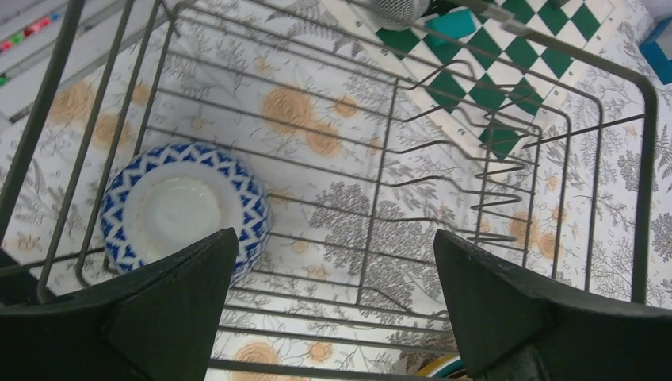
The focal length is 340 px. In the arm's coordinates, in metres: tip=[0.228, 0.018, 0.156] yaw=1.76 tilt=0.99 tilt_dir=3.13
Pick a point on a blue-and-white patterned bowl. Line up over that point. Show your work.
Blue-and-white patterned bowl: at (188, 192)
Spot straight below the gripper: (283, 230)
Error right in the picture ≈ -0.069 m
Error up in the picture ≈ 0.024 m
Picture right, in the arm's axes = (cos(yaw), sin(yaw)) = (cos(1.76), sin(1.76)) = (-0.188, 0.982)
Picture up, in the arm's axes = (-sin(yaw), cos(yaw)) = (-0.982, -0.188)
Move = error right × picture right + error up × picture up = -0.069 × (-0.188, 0.982) + 0.024 × (-0.982, -0.188) = (-0.011, -0.072) m
Goal = tip + move = (0.228, 0.018) + (-0.011, -0.072) = (0.217, -0.054) m
Distance to move = √((-0.011)² + (-0.072)²) = 0.073 m
Lined up before moving (within 0.02 m)? 0.073 ≥ 0.02, so no
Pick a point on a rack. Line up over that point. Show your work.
Rack: at (414, 329)
Spot straight below the gripper: (283, 230)
Error right in the picture ≈ 0.126 m
Error up in the picture ≈ -0.092 m
Picture right, in the arm's axes = (cos(yaw), sin(yaw)) = (cos(1.76), sin(1.76)) = (-0.188, 0.982)
Picture up, in the arm's axes = (-sin(yaw), cos(yaw)) = (-0.982, -0.188)
Move = error right × picture right + error up × picture up = 0.126 × (-0.188, 0.982) + (-0.092) × (-0.982, -0.188) = (0.067, 0.141) m
Goal = tip + move = (0.228, 0.018) + (0.067, 0.141) = (0.295, 0.159) m
Distance to move = √(0.067² + 0.141²) = 0.156 m
Lined up before moving (within 0.02 m)? 0.156 ≥ 0.02, so no
